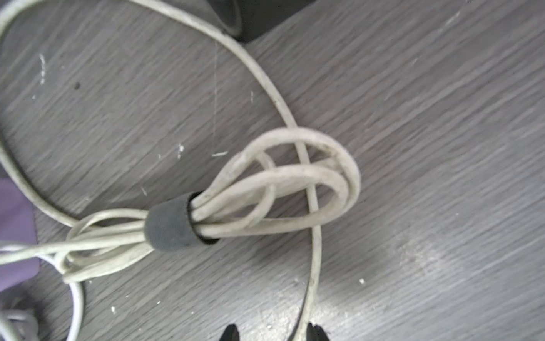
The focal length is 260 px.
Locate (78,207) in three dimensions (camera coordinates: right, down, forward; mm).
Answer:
(-93, 17, 126)

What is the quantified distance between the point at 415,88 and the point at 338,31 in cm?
3.5

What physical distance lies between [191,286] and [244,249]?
1.30 inches

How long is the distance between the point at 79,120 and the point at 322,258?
0.124 meters

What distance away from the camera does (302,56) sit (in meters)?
0.103

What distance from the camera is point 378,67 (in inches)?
3.88

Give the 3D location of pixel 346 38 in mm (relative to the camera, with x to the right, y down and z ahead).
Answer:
(28, -45, 99)

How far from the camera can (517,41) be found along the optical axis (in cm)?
9.0

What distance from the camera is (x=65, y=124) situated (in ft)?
0.402

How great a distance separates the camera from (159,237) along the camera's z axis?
9.1 centimetres

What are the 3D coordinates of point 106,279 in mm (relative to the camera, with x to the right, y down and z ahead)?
(-83, 51, 128)

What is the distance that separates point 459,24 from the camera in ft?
0.305

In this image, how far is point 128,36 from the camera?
0.372ft

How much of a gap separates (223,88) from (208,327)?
0.103 metres

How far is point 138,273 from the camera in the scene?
12.4cm

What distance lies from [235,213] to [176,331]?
74 millimetres

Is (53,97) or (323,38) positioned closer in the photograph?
(323,38)

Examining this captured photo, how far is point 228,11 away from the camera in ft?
0.282

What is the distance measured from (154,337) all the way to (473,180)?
0.520 feet

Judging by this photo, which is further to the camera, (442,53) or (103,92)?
(103,92)
